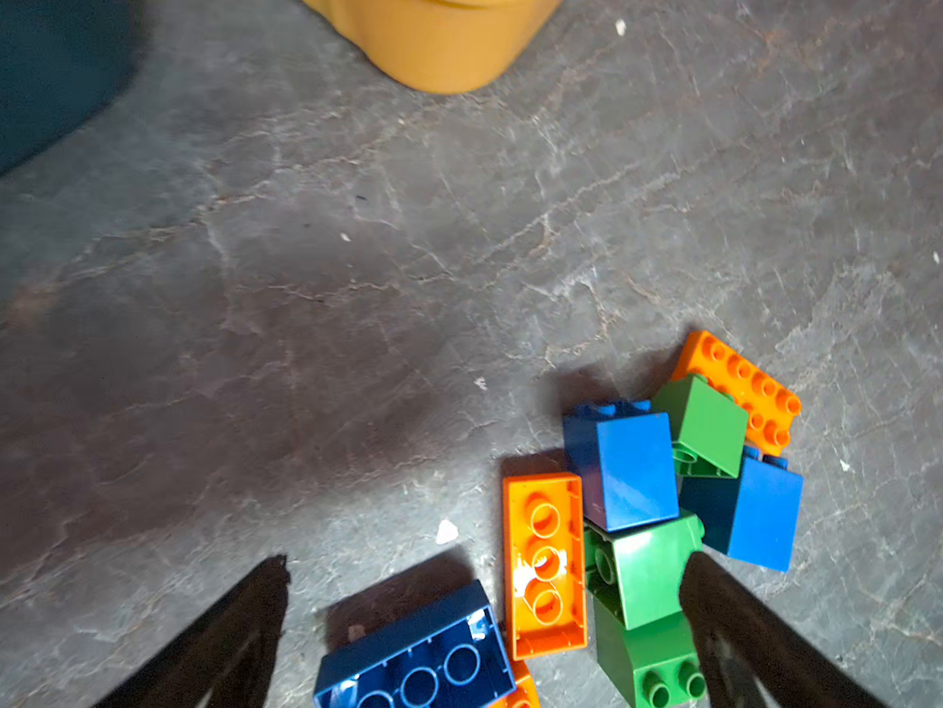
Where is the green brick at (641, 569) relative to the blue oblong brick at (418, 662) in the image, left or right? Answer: right
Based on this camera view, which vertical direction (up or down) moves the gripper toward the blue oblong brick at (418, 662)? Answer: down
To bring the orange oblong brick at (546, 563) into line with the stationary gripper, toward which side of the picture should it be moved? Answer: left
